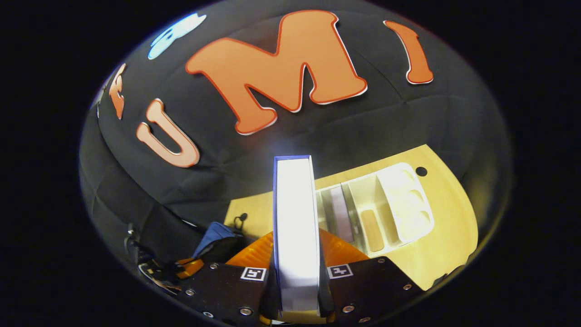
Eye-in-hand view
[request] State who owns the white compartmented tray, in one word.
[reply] Unknown
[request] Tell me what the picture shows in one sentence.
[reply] A fisheye view shows a gripper holding a book-like object with pale edges in front of a white compartmented tray on a yellowish surface, with big orange letters on a black backdrop.
[request] The point @ column 399, row 204 is how far from the camera?
[reply] 28.3 cm
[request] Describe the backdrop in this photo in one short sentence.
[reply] The backdrop is a dark cloth-like surface with large orange letters on it.
